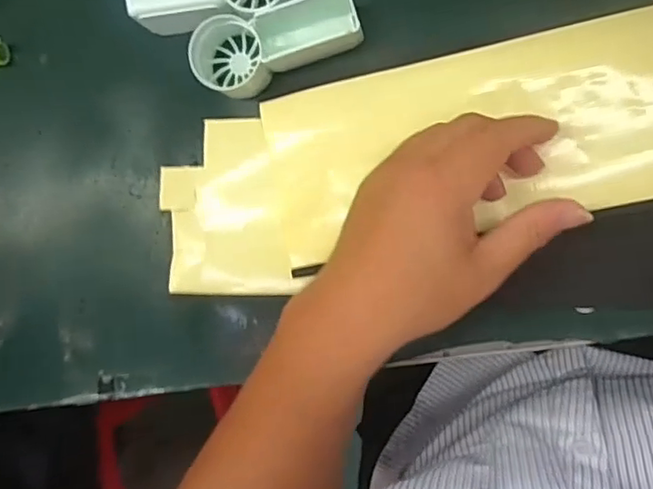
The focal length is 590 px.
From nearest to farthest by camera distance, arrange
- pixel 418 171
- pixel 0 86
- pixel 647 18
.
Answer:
pixel 418 171 → pixel 647 18 → pixel 0 86

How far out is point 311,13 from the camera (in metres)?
0.308

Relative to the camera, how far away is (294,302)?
0.303m

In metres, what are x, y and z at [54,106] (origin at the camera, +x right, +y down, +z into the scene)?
(-0.168, -0.086, 0.374)

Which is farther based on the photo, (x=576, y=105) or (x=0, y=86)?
(x=0, y=86)

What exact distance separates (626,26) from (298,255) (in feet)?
0.722

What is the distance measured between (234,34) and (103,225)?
0.142 m

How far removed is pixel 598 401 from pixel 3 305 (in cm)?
37.6

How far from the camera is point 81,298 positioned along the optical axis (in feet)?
1.253

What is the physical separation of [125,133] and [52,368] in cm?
15.9

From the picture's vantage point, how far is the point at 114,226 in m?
0.371

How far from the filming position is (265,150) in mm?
346

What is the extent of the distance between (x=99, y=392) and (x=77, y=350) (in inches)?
1.18

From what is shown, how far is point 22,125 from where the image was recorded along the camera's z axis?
1.235 ft

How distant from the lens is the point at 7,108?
0.377 m

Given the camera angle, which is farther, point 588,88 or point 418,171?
point 588,88

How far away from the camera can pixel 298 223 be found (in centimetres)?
34.5

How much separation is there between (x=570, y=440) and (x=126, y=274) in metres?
0.278

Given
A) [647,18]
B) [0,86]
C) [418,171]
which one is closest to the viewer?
[418,171]

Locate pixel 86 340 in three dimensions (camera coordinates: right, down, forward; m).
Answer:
(-0.150, 0.060, 0.382)

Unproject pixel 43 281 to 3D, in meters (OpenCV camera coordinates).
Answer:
(-0.179, 0.023, 0.386)

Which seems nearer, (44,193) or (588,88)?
(588,88)

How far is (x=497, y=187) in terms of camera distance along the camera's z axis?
312 millimetres
